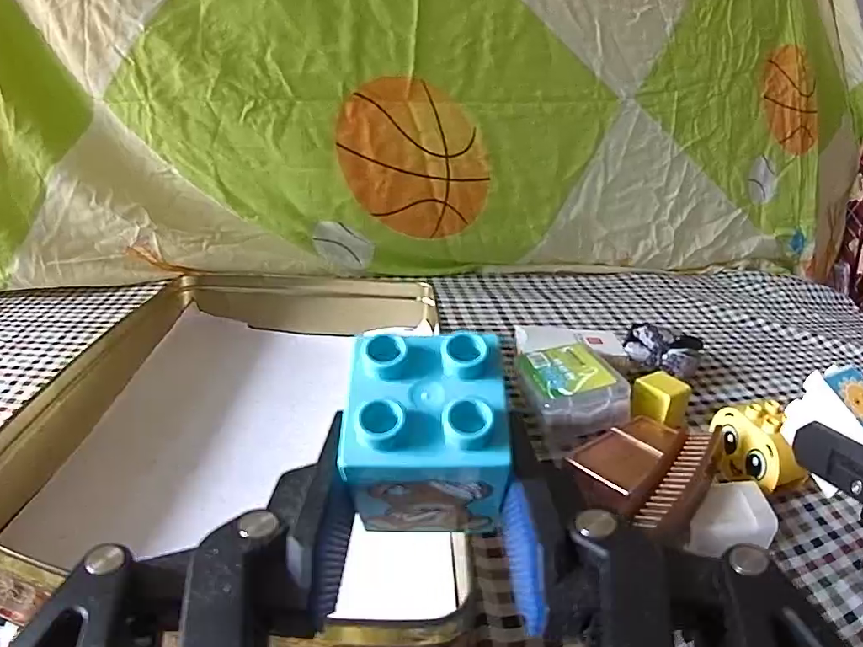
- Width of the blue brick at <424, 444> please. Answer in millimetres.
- About 31mm across.
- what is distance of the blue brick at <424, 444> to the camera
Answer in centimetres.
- Looks like 9.0cm.
